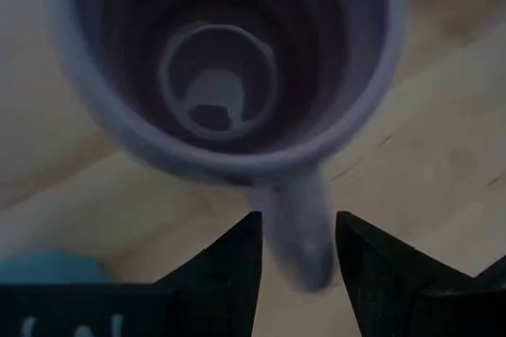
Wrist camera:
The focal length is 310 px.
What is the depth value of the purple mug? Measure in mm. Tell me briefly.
I'd say 157mm.
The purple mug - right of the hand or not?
Nope
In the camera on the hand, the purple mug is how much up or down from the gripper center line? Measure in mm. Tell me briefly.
Shift 44mm up to line up.
